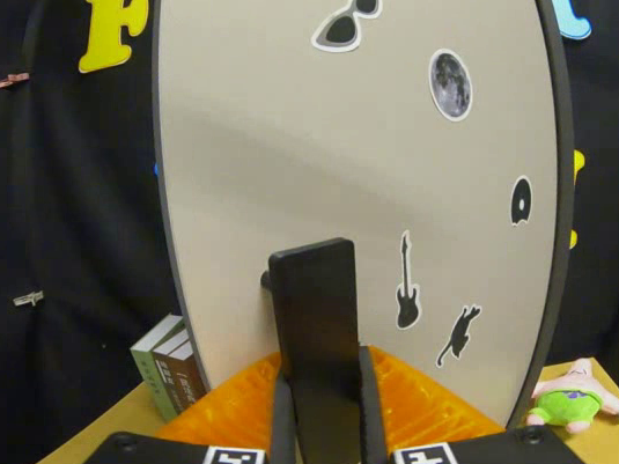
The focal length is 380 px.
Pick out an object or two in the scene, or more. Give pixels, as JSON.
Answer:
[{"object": "little plush toy", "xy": [575, 399]}, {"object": "cabinet door", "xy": [323, 130]}]

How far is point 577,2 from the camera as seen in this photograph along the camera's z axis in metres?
0.707

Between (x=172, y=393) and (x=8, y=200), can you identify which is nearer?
(x=172, y=393)

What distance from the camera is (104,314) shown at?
0.955m

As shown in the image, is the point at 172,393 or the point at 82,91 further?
the point at 82,91

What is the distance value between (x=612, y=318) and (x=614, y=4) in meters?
1.221

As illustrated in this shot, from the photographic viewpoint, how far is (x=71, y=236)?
3.008ft

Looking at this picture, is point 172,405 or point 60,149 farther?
point 60,149

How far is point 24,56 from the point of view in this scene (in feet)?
2.610

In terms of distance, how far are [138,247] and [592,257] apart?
1.323m

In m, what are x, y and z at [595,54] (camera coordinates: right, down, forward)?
(0.838, -0.567, 0.755)

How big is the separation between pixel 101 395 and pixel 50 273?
480 millimetres

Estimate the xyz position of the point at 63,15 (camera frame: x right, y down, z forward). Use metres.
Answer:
(-0.795, -0.736, 0.808)

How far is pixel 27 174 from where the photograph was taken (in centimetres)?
86.9

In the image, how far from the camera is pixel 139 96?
2.791ft

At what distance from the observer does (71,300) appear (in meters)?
0.945

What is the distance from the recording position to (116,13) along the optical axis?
0.805 meters

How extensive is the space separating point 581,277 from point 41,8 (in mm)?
2016
